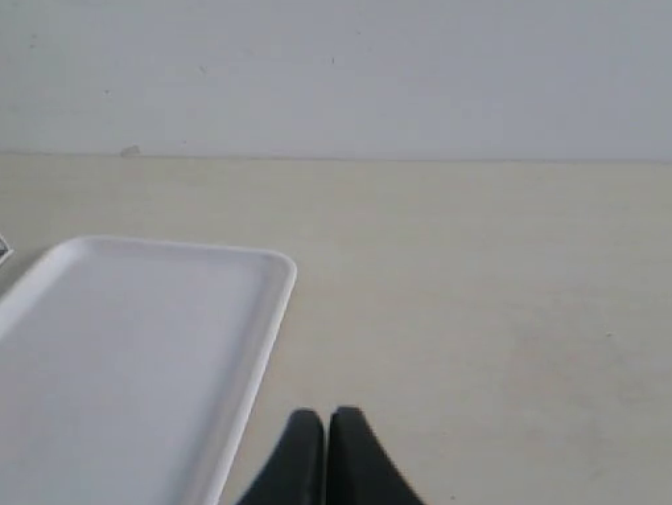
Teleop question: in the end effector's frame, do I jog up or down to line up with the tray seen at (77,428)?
down
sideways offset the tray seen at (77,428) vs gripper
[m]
0.137 meters to the left
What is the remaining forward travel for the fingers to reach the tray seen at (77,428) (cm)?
20.8 centimeters
